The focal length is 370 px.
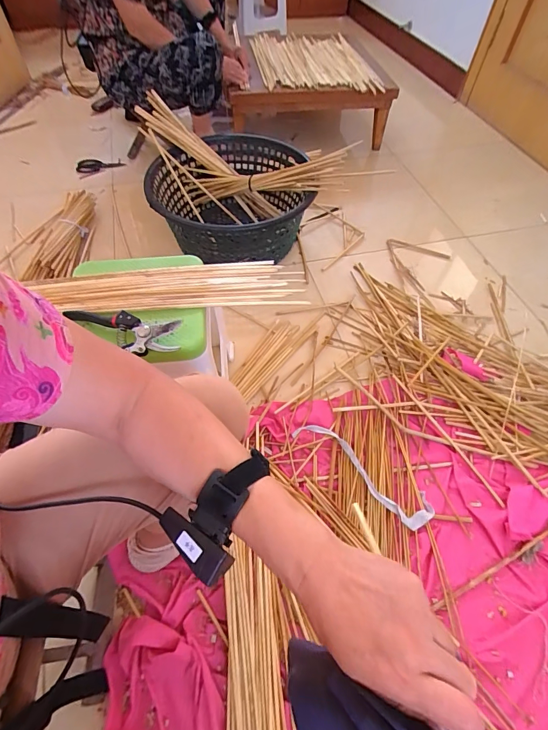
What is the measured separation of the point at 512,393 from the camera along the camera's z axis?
35.18 inches

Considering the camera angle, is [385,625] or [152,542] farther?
[152,542]

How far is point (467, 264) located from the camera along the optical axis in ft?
4.050

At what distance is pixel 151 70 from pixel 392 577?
1637 millimetres

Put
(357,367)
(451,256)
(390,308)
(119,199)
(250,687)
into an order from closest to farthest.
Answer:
(250,687)
(357,367)
(390,308)
(451,256)
(119,199)

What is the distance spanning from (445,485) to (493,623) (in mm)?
241

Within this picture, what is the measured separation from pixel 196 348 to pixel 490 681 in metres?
0.711

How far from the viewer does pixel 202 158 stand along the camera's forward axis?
1.214m

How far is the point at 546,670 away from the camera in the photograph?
0.615m

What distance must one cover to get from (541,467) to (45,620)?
926 mm

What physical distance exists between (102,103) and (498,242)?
6.310ft

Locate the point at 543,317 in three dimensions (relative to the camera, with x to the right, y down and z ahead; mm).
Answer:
(791, -138, 1083)

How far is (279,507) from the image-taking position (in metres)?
0.295

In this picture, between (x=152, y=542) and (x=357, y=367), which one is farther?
(x=357, y=367)

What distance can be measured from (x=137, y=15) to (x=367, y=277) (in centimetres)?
112.0

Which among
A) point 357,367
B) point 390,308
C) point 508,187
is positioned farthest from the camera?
point 508,187

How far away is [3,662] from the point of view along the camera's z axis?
34.5cm

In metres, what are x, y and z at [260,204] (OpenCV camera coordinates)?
(-0.046, -0.555, 1.275)

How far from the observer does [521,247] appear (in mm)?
1291

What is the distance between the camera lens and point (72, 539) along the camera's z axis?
0.392 m

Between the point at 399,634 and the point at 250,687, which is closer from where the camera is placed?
the point at 399,634

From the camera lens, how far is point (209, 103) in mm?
1269

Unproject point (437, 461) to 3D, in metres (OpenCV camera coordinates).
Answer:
(0.359, 0.212, 0.813)
